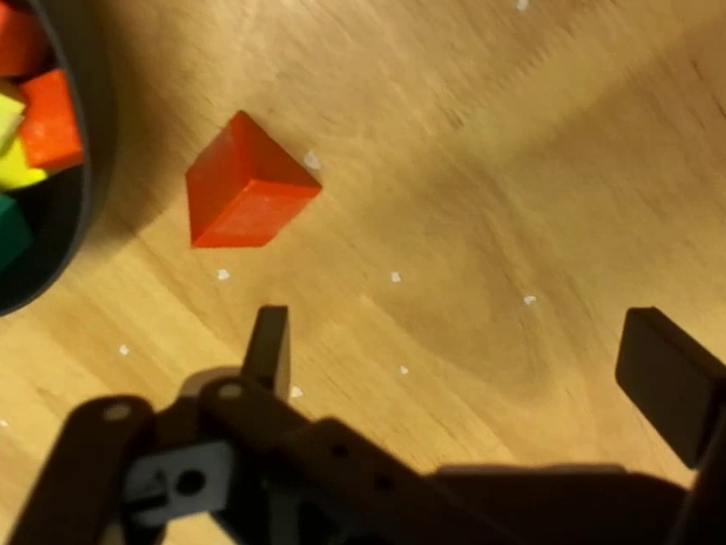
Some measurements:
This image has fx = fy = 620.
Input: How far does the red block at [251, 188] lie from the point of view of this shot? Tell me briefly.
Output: I'd estimate 22.1 cm.
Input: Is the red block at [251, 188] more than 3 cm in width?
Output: yes
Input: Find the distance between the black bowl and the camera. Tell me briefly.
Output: It's 26.4 cm away.
